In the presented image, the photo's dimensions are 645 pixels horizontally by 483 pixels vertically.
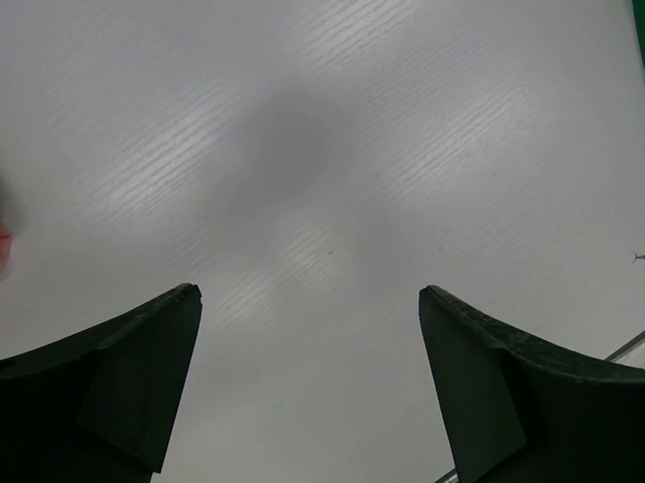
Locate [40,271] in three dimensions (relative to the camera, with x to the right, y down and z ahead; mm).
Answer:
(-177, 15, 243)

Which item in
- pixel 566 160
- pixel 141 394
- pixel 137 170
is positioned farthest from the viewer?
pixel 566 160

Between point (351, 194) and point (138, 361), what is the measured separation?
18.9cm

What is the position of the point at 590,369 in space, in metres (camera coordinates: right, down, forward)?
(0.047, 0.022, 0.069)

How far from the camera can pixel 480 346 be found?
3.63 inches

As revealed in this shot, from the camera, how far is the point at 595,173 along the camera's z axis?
0.295 m

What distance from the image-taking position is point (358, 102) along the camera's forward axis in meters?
0.250

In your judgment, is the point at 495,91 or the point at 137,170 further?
the point at 495,91

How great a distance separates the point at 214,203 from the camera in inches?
9.89

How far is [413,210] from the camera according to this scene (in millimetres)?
277

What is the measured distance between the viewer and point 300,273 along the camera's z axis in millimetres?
274

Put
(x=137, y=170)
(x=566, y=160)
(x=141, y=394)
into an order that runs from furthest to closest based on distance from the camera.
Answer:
(x=566, y=160) → (x=137, y=170) → (x=141, y=394)

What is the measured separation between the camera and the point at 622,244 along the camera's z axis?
12.52 inches

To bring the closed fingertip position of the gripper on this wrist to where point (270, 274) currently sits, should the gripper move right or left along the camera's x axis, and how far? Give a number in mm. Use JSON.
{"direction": "left", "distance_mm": 32}

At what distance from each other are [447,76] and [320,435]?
281mm

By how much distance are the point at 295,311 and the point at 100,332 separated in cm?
19.0

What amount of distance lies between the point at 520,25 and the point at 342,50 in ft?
0.398

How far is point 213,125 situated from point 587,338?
0.347 meters

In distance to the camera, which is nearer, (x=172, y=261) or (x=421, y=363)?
(x=172, y=261)

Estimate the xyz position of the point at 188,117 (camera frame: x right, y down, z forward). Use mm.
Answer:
(-82, -78, 235)

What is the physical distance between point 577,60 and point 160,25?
27.1cm

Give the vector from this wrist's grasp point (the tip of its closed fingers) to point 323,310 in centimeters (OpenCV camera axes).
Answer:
(0.4, 2.9, 13.5)

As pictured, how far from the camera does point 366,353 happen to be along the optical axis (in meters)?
0.301

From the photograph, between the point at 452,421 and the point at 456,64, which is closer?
the point at 452,421

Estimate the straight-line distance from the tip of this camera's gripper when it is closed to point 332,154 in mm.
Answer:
132

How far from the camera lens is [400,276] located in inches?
11.37

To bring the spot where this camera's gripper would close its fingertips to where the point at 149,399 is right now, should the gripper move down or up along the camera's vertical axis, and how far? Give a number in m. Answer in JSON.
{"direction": "down", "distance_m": 0.026}
